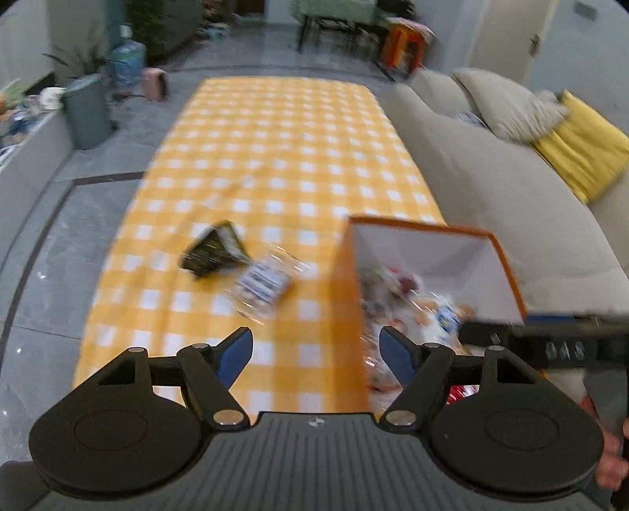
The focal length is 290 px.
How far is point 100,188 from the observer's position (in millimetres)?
1009

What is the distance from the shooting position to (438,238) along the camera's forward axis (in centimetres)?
35.4

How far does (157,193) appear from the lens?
1.527 feet

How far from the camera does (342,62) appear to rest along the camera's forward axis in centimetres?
246.4

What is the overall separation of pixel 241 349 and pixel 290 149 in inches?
21.21

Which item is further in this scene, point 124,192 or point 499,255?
point 124,192

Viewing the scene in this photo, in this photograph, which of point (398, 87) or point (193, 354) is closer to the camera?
point (193, 354)

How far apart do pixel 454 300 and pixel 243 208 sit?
1.149 feet

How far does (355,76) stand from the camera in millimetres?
2215

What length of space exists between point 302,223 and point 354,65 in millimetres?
2800

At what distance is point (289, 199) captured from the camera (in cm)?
48.8

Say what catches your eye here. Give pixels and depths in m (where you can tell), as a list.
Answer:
- blue-white label (263, 281): 0.368 m
- dark triangular pack (214, 251): 0.380 m
- yellow cushion (581, 145)

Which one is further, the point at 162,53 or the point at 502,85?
the point at 162,53

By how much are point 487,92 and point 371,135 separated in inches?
26.25

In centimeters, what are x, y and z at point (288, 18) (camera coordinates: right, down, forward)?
(-41.2, -385.6, 343.7)

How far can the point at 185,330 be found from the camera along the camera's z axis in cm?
33.1

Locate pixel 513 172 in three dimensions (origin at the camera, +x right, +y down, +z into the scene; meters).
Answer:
(0.595, -0.270, 0.703)

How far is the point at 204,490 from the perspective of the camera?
1.46 inches
